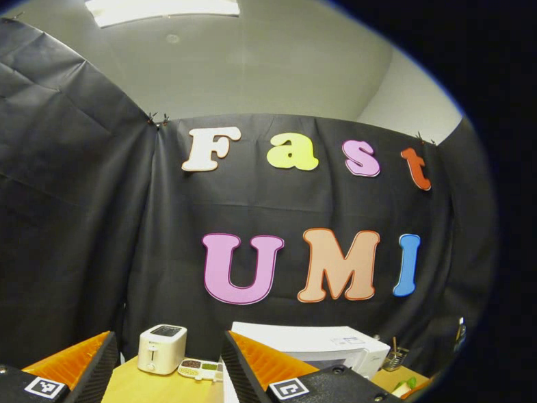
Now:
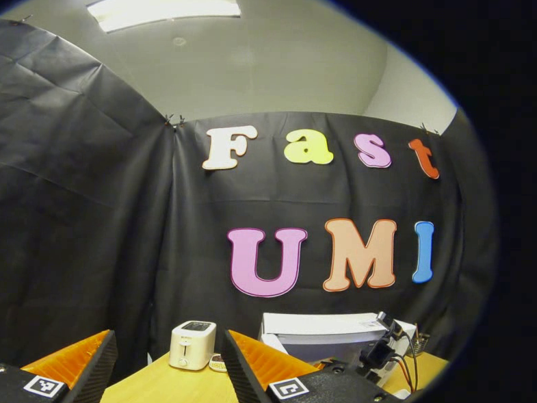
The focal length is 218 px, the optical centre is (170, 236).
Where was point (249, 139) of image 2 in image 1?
[232, 141]
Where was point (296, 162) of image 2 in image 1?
[279, 167]
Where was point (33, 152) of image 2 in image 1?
[5, 153]
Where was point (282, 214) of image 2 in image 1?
[260, 221]
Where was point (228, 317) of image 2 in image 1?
[199, 323]
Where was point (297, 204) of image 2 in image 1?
[276, 211]
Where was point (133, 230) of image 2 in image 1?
[106, 232]
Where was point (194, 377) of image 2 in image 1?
[162, 381]
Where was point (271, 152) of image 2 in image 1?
[253, 156]
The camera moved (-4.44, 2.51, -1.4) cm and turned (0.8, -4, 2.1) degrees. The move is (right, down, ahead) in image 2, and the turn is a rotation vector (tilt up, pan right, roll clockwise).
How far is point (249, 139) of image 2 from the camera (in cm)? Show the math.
In image 1: (232, 141)
Lens distortion: too large to triangulate
Depth ≈ 92.9 cm
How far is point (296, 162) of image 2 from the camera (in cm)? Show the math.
In image 1: (279, 167)
Lens distortion: too large to triangulate
Depth ≈ 78.0 cm
